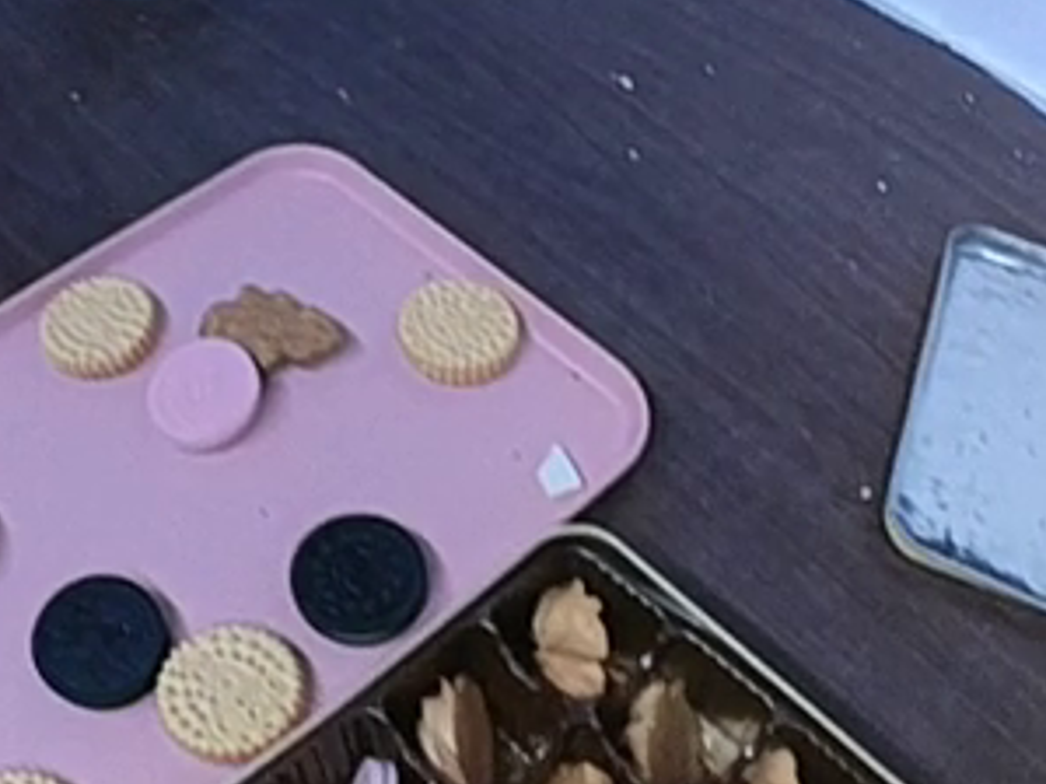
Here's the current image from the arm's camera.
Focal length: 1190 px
With pixel columns counted from the left edge, is the centre column minus the brown cookie at <285, 334>'s column negative or positive?
Positive
On which side should I place a label so it stays clear of the brown cookie at <285, 334>, right or left?
Right
